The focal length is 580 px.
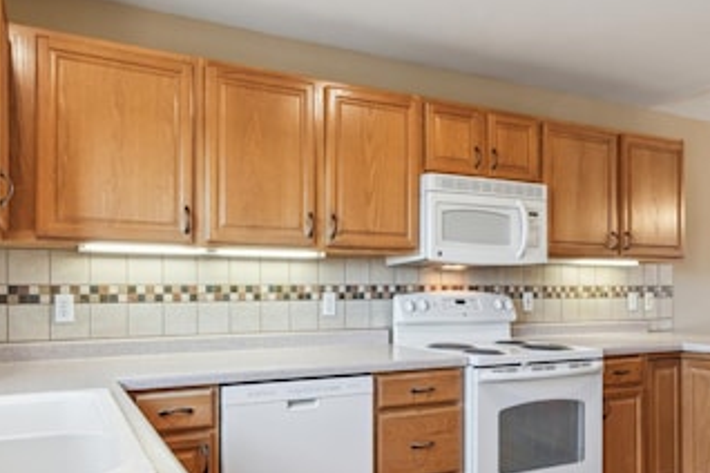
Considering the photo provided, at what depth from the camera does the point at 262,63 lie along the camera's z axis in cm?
277

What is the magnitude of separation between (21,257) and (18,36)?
778 mm

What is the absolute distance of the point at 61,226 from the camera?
194 cm

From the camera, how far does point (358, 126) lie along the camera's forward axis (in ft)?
8.48

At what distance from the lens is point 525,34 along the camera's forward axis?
291cm

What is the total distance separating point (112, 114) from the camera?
2.07 meters

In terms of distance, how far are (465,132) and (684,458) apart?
197 cm

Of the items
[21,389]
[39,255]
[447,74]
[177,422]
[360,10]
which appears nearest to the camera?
[21,389]

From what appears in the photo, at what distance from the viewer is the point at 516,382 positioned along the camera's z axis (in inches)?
94.8

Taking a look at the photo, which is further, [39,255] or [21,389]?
[39,255]

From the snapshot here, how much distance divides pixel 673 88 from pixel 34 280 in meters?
3.55

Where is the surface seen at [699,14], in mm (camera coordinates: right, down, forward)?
(1466, -926, 2755)

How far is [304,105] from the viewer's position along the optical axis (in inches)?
96.8

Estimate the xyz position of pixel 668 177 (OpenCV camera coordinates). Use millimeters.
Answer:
(1764, -305, 3507)

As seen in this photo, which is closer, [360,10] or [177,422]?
[177,422]

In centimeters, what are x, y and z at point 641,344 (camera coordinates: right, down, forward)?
(140, 55, 292)

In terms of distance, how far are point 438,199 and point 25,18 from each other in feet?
6.03

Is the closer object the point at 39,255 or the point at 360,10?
the point at 39,255

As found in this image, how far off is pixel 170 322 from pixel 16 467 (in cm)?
134

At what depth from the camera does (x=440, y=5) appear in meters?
2.62

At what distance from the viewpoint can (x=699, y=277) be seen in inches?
159

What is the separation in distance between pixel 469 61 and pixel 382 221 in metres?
1.13

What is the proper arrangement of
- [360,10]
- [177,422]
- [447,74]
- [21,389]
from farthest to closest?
[447,74] > [360,10] > [177,422] > [21,389]
